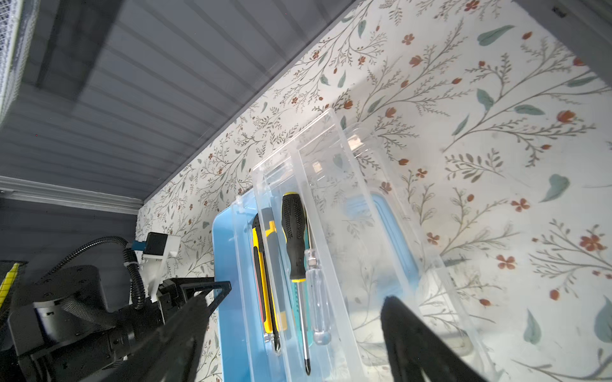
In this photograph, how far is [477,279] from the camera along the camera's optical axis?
0.718 feet

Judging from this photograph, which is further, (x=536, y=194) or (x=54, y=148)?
(x=54, y=148)

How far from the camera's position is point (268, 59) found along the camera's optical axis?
0.495 meters

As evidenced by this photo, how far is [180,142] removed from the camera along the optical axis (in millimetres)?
666

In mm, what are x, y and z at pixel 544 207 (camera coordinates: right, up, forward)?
(235, -19, 201)

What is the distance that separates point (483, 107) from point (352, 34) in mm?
249

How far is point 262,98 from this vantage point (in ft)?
1.685

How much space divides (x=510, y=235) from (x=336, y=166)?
215 mm

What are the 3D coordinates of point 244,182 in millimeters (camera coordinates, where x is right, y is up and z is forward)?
(-114, 9, 488)

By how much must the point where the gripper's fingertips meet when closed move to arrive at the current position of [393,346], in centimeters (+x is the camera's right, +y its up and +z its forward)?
(4.2, -1.1, -0.7)

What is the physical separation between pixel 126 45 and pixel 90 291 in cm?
41.3

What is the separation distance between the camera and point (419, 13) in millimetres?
318

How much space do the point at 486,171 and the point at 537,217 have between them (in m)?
0.056

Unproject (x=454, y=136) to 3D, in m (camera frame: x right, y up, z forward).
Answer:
(0.192, 0.057, 0.258)

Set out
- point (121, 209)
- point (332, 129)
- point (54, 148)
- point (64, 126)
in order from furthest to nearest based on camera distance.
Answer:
point (121, 209)
point (54, 148)
point (64, 126)
point (332, 129)

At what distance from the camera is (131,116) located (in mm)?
549

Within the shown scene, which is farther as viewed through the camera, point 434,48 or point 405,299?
point 434,48

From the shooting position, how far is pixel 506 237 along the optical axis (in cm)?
21.2

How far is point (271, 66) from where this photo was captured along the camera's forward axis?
0.511m

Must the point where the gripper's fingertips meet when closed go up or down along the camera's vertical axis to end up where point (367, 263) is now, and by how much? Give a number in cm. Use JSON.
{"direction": "down", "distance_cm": 4.7}

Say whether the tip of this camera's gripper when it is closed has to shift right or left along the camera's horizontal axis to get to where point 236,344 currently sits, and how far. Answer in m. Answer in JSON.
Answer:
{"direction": "left", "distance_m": 0.084}

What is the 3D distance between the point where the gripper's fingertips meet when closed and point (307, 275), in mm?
182

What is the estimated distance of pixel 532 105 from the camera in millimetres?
221

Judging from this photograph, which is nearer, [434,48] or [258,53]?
[434,48]

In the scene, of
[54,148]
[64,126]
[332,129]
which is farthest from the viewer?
[54,148]

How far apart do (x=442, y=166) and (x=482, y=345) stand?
0.572ft

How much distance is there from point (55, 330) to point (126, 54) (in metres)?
0.444
